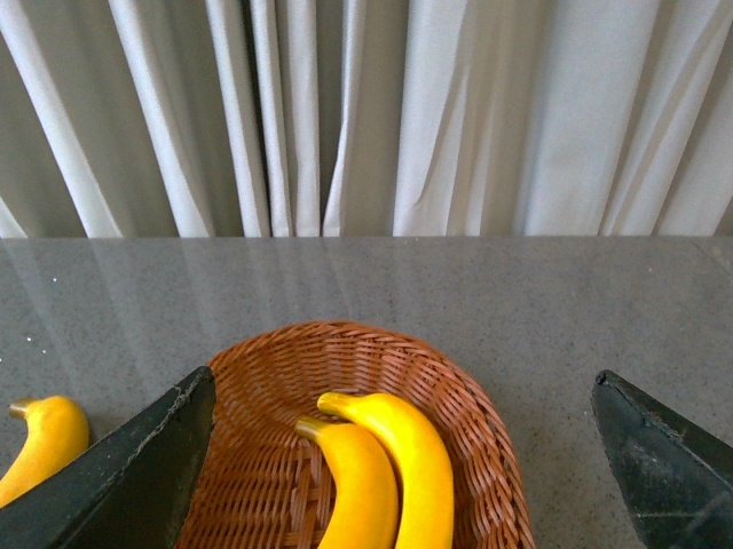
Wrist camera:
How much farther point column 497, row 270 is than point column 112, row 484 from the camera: fifty-one centimetres.
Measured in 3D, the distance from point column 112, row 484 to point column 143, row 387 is forty centimetres.
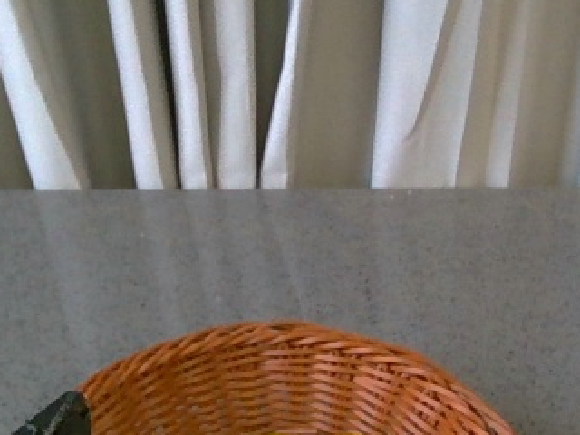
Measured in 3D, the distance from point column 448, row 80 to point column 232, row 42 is eighteen centimetres.
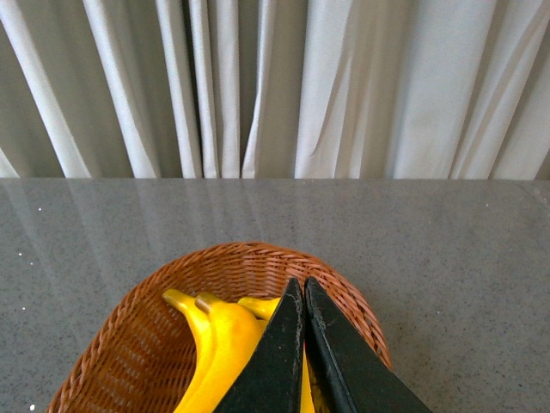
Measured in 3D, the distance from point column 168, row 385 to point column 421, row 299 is twenty-nine centimetres.
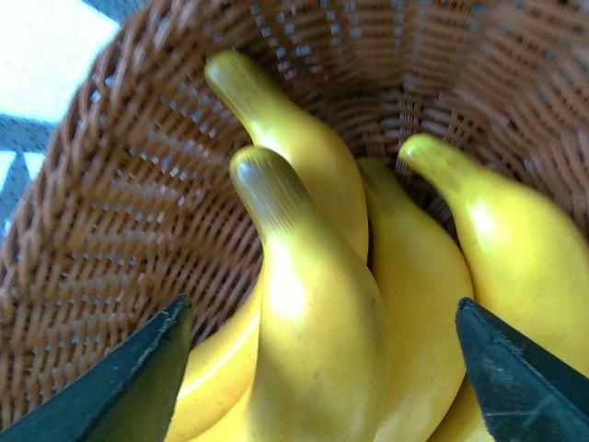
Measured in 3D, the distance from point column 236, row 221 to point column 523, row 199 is twelve centimetres.
